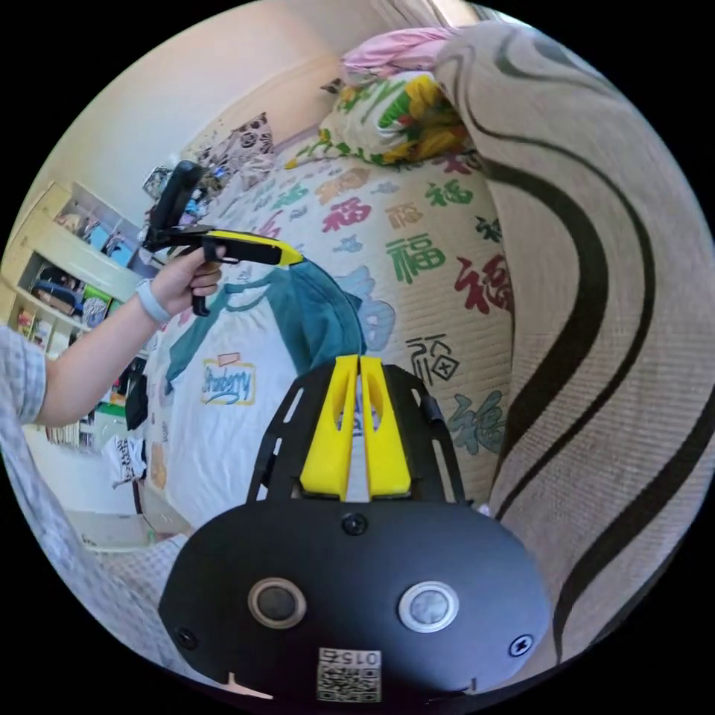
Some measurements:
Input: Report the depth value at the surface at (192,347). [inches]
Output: 19.2 inches.
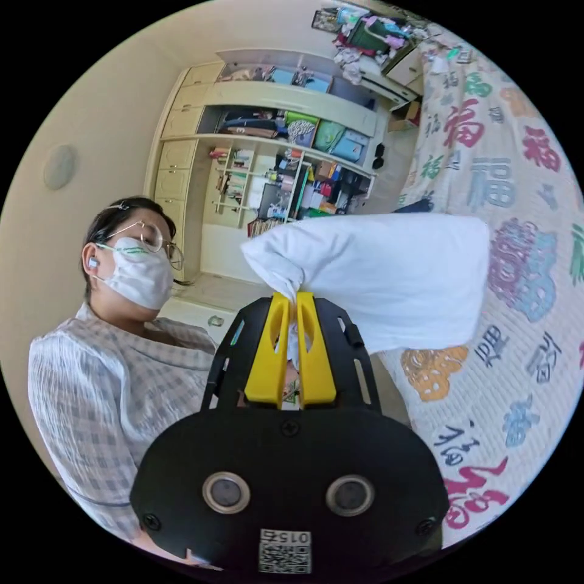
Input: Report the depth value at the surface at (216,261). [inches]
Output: 115.5 inches.
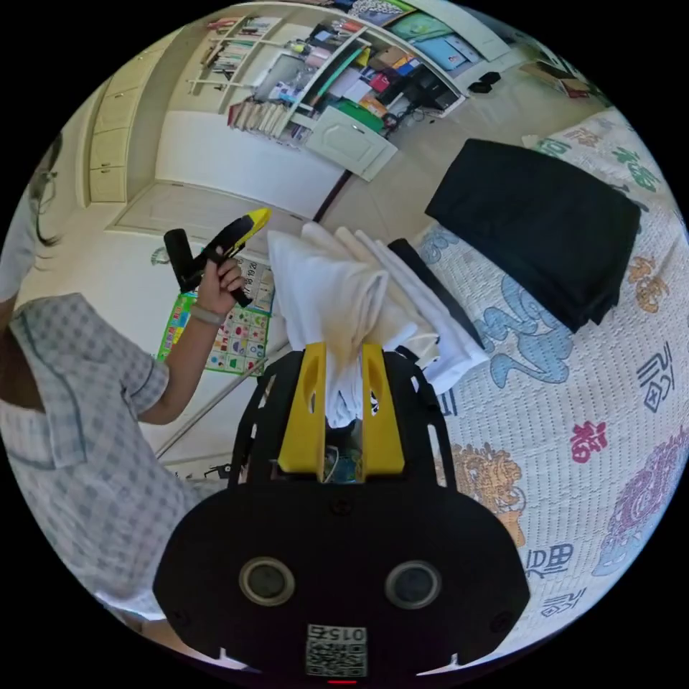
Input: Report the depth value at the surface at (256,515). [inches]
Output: 1.6 inches.
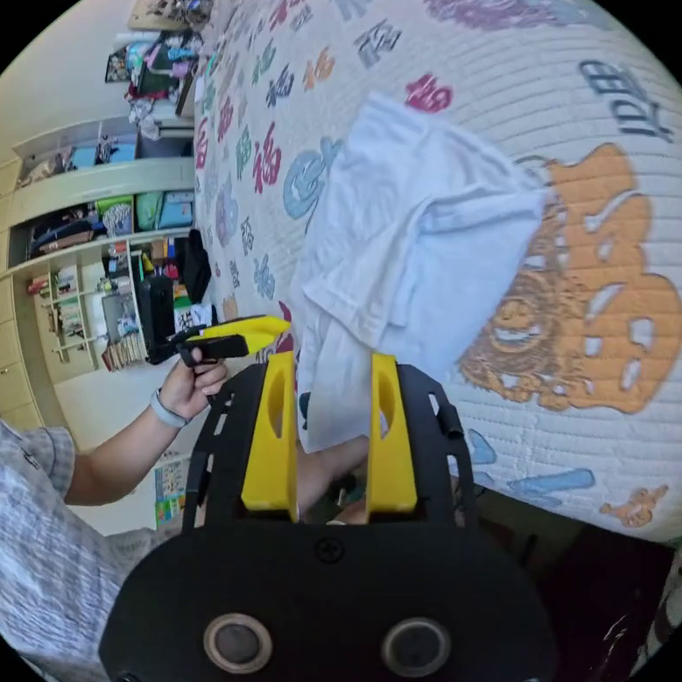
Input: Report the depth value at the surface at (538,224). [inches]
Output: 4.4 inches.
